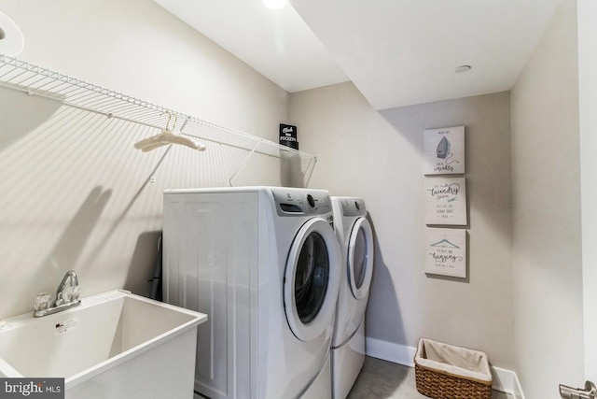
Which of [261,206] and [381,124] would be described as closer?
[261,206]

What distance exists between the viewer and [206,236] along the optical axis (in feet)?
4.43

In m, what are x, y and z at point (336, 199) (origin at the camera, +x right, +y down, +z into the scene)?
(0.25, 0.00, 1.83)

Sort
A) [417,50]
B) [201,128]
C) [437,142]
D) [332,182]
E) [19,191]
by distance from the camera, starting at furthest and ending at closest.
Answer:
[332,182], [437,142], [201,128], [417,50], [19,191]

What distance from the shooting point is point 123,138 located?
58.0 inches

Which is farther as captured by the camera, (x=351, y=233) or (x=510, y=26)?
(x=351, y=233)

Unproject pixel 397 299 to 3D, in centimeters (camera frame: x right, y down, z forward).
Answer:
(87, 88, 240)

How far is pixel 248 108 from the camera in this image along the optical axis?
7.81 ft

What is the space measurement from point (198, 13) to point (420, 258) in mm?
2430

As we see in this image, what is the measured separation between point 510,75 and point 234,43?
1919 mm

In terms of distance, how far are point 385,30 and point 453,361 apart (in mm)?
2388

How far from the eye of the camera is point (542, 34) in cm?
130

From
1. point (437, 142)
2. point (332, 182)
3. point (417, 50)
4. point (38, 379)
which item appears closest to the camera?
point (38, 379)

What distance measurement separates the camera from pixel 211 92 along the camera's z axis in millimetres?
2006

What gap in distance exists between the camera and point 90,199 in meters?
1.33

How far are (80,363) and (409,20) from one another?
2105 millimetres

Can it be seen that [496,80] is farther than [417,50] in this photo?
Yes

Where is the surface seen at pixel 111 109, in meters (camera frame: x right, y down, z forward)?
(-0.97, -0.46, 1.41)

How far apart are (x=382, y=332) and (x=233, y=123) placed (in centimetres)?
222

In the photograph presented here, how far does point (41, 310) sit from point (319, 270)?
4.23ft

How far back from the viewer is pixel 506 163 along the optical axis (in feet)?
6.60

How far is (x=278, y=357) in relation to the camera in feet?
3.90

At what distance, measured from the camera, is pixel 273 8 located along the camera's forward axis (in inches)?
65.0
